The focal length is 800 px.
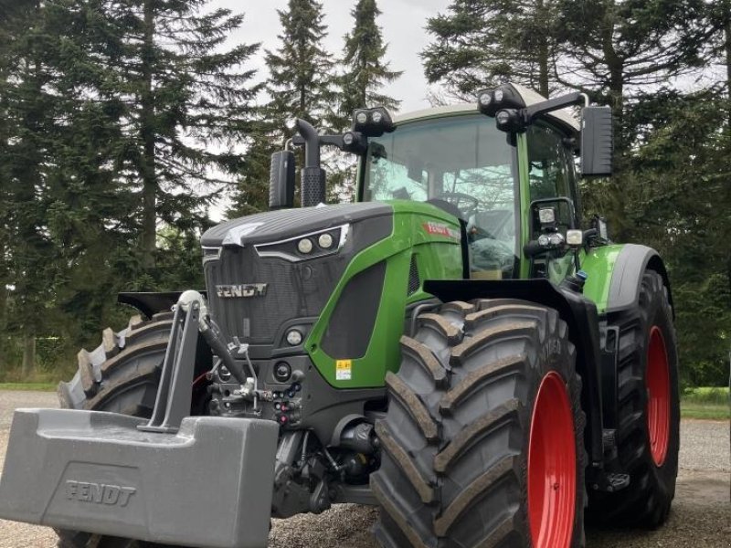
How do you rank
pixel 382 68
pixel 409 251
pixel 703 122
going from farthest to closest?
pixel 382 68
pixel 703 122
pixel 409 251

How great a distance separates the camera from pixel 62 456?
3.06 metres

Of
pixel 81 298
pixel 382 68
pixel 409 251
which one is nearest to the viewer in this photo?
pixel 409 251

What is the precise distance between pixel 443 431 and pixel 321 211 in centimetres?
131

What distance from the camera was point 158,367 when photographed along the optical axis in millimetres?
4066

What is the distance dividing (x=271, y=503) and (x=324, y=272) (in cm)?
109

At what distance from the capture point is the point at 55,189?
21906 mm

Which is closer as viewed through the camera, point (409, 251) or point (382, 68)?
point (409, 251)

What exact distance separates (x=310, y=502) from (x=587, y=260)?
121 inches

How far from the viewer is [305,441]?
139 inches

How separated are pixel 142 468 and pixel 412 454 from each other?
3.36 ft

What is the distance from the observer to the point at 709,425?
13.1 metres

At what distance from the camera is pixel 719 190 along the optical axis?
16594 millimetres

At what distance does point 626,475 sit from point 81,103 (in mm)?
21061

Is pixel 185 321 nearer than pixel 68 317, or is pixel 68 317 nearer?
pixel 185 321

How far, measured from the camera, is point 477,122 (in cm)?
488

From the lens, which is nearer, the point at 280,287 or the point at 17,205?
the point at 280,287

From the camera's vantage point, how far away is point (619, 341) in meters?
5.16

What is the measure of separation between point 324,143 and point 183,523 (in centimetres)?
311

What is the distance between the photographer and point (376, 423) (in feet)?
10.7

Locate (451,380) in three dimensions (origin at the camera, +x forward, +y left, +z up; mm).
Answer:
(3283, -355, -438)

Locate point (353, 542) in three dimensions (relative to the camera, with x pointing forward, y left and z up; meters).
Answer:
(5.05, 0.08, -1.70)

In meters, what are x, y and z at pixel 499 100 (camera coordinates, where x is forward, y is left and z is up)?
(4.62, -0.78, 1.01)
